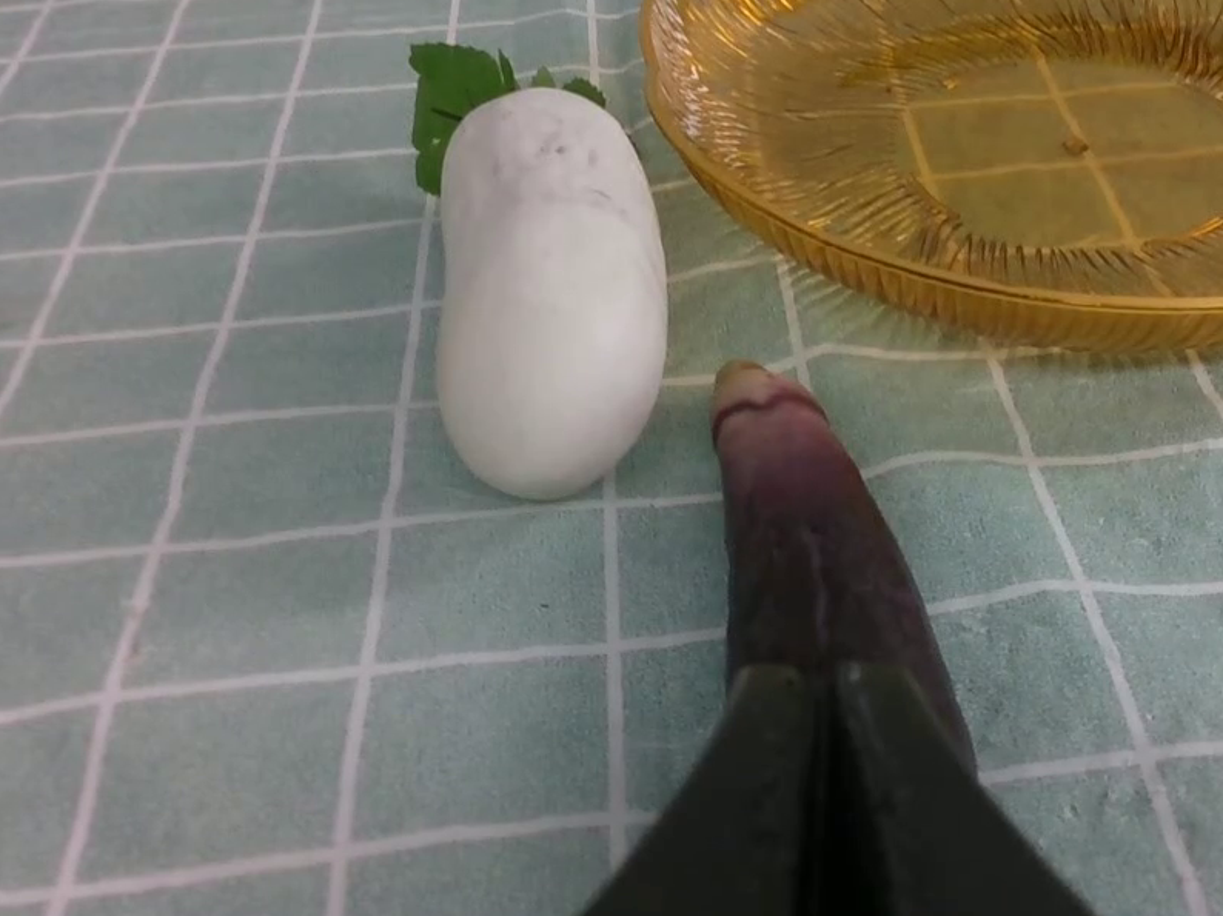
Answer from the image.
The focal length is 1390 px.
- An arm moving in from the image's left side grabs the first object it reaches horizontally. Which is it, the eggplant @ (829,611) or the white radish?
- The white radish.
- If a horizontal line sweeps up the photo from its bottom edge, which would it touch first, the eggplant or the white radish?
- The eggplant.
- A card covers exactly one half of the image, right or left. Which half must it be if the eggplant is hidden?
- Right.
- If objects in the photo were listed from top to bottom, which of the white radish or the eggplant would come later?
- The eggplant.
